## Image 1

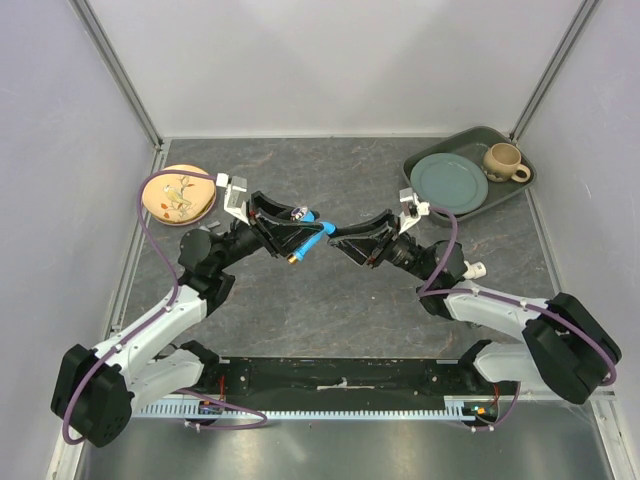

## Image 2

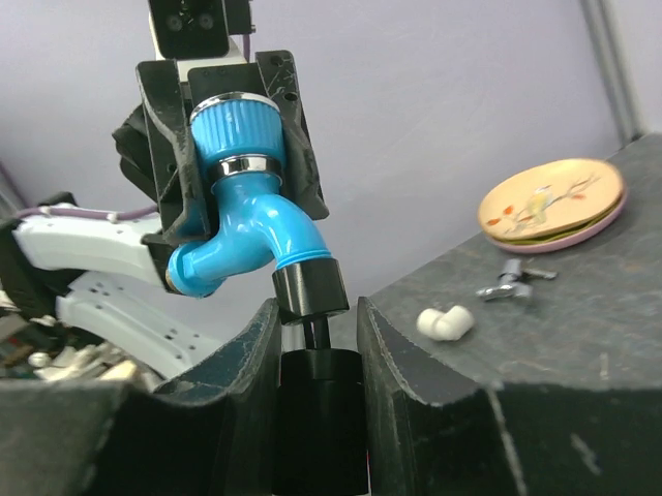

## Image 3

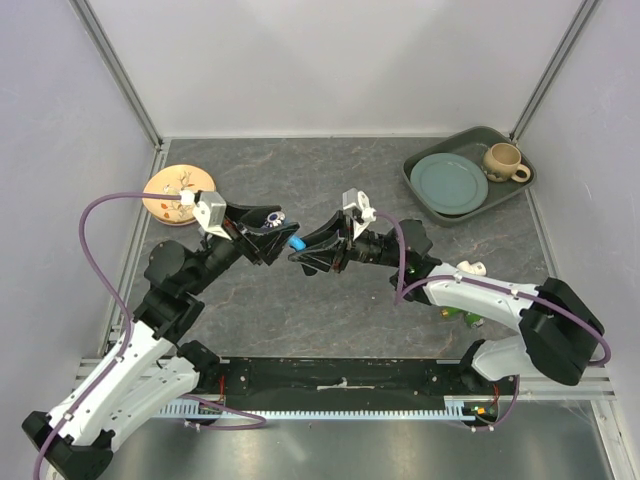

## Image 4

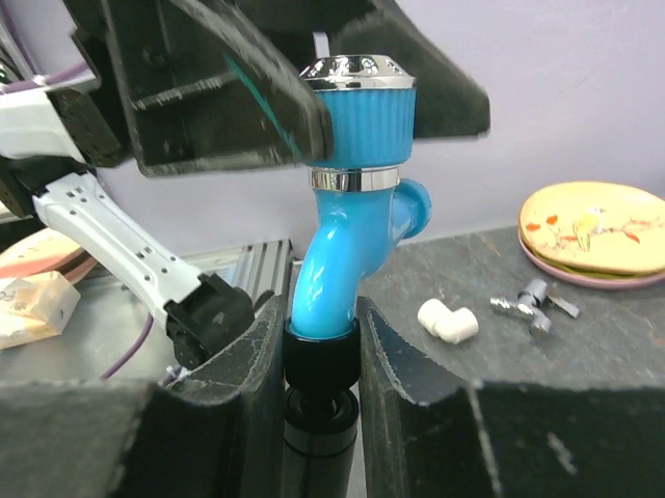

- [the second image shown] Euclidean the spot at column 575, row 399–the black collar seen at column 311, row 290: 9 cm
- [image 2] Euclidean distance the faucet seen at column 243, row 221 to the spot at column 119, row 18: 62 cm
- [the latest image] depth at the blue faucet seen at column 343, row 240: 12 cm
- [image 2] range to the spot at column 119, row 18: 59 cm
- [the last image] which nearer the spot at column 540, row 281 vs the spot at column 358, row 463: The spot at column 358, row 463
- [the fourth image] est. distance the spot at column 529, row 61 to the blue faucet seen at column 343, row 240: 61 cm
